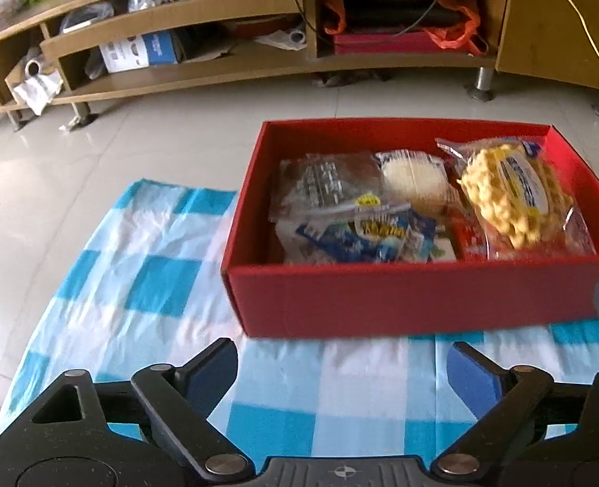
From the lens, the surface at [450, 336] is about 25 cm away.
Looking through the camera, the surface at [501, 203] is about 23 cm away.
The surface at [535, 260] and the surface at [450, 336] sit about 8 cm from each other.
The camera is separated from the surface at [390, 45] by 77 cm.
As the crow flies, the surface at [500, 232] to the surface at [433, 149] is 14 cm.
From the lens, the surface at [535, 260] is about 20 cm away.
